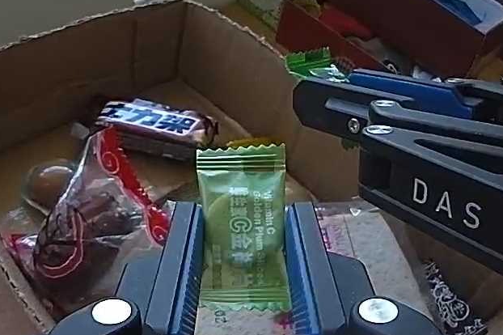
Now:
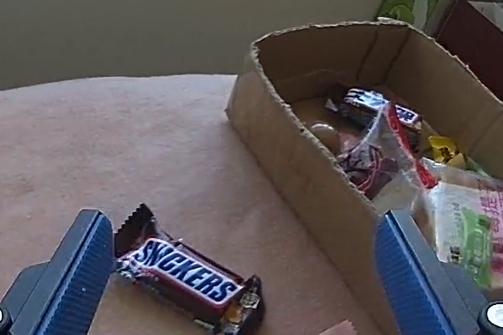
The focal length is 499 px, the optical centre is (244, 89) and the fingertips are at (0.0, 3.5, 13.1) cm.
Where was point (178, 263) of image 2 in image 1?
out of view
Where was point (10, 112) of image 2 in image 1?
out of view
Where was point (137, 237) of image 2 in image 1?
out of view
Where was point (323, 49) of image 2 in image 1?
[58, 62]
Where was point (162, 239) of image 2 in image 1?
out of view
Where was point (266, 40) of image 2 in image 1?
out of view
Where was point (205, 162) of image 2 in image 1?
out of view
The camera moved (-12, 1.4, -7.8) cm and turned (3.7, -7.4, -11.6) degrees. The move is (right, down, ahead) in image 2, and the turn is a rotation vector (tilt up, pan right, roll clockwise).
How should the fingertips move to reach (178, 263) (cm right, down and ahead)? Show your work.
In image 1: out of view, so can't triangulate
Estimated depth ~ 22.2 cm
Right of the camera ~ -3.1 cm
Down from the camera ~ 8.2 cm
Offset = (right, down, depth) - fingertips = (-3.1, 8.2, 22.2) - (0.0, 3.5, 13.1) = (-3.1, 4.7, 9.1) cm
Between the fingers? no
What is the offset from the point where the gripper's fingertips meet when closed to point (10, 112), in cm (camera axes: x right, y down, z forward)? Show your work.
In image 1: out of view, so can't triangulate
Estimated depth ~ 28.5 cm
Right of the camera ~ -14.6 cm
Down from the camera ~ 1.5 cm
Offset = (right, down, depth) - fingertips = (-14.6, 1.5, 28.5) - (0.0, 3.5, 13.1) = (-14.6, -2.0, 15.4) cm
Between the fingers? no
